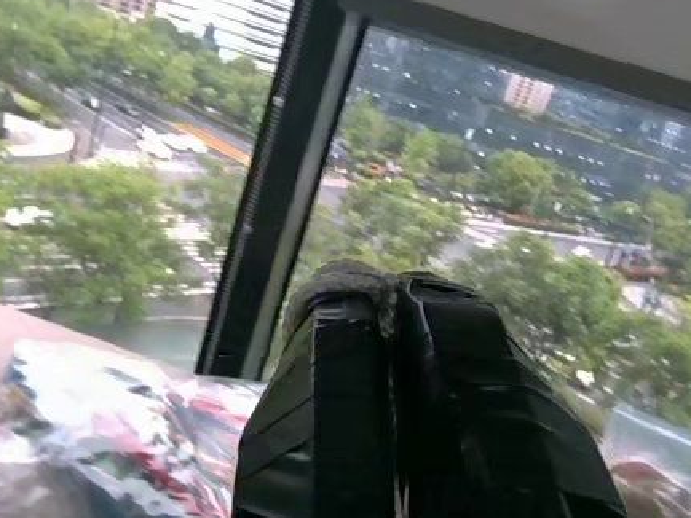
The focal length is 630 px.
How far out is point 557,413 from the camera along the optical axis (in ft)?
0.220

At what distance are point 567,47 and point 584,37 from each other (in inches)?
0.55

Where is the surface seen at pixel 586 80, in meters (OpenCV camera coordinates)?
(0.184, -0.138, 0.493)

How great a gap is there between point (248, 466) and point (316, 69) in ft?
1.747

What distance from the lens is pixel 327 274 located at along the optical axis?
9.7 centimetres

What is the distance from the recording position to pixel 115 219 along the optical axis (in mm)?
964

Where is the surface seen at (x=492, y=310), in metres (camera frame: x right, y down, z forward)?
(0.017, 0.006, 0.078)

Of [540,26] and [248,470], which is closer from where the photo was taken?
[248,470]

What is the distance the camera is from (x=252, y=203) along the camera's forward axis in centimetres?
64.5

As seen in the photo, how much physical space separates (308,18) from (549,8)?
19.5cm

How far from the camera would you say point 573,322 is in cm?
79.5

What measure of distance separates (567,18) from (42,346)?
494 mm

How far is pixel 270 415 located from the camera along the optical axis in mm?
68

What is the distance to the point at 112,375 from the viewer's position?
480 mm

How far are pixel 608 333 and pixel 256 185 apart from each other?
0.464m

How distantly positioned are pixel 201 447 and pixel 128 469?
0.047 m

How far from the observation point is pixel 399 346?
0.080 meters

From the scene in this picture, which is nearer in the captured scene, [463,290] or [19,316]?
[463,290]

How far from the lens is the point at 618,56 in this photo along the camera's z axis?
483 millimetres

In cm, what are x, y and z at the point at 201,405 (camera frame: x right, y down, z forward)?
(-10.4, 10.4, 45.4)
